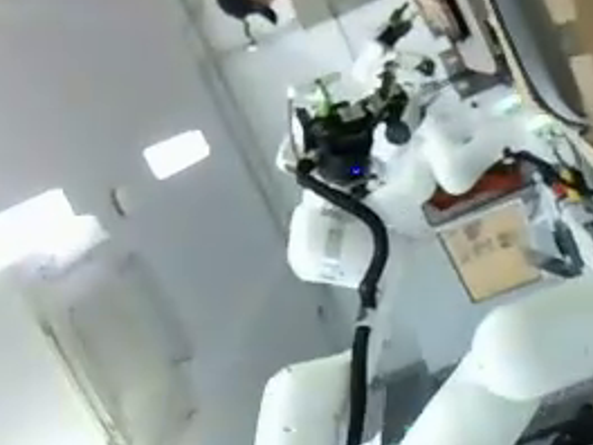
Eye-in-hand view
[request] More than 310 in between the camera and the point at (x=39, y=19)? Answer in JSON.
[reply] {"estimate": false}
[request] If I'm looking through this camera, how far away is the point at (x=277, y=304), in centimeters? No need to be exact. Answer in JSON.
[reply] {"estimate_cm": 552}
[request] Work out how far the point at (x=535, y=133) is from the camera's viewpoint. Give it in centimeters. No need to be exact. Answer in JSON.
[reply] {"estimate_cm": 235}
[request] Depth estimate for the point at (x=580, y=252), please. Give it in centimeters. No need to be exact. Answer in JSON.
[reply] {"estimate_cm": 271}
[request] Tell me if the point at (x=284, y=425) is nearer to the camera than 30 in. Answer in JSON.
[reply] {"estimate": false}
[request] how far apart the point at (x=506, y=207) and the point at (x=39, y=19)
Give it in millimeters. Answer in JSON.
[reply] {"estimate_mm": 2443}
